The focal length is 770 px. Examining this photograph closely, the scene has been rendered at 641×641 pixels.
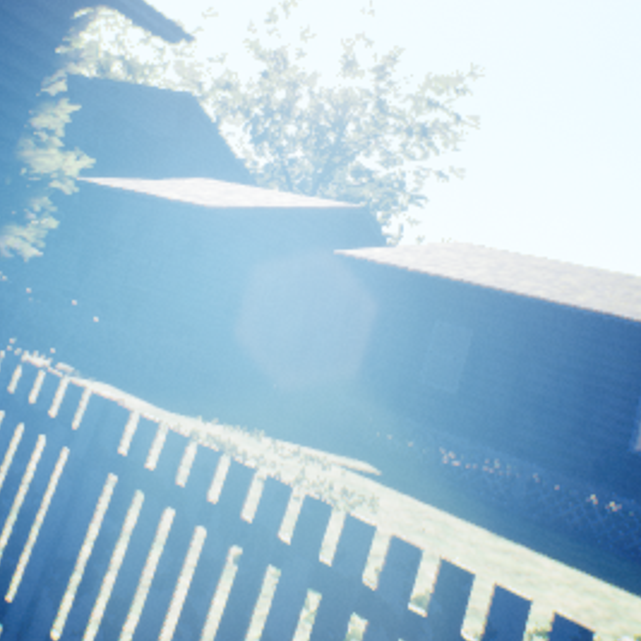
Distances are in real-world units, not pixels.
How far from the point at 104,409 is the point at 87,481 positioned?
32 cm

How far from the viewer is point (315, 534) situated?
3040 mm

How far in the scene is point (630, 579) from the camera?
13.7 metres

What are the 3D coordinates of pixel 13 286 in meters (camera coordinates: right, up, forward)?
(-5.76, 0.75, 14.49)

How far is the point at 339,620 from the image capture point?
2.92 meters

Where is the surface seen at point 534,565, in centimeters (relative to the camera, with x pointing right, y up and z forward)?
(304, -332, 1182)

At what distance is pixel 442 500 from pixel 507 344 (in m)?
4.58

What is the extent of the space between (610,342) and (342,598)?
1564 cm

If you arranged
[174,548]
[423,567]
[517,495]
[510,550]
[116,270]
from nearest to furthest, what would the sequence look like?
[174,548] → [423,567] → [510,550] → [517,495] → [116,270]

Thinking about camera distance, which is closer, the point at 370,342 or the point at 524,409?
the point at 524,409

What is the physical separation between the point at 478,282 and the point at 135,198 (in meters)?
10.8

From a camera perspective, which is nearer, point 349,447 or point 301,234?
point 349,447

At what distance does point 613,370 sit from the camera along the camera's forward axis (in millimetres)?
17101

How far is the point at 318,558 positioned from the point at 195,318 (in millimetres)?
17888

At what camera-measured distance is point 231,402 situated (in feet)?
68.0

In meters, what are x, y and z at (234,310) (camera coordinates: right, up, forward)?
(-2.40, 0.46, 21.63)

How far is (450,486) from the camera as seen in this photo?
18570 millimetres

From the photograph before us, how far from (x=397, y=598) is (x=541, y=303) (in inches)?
587

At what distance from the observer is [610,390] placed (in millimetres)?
17067

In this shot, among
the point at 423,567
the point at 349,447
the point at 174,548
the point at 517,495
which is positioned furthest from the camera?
the point at 349,447

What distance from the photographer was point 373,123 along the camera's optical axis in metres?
46.7

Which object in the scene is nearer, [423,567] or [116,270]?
[423,567]

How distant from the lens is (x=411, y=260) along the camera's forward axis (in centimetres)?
1999
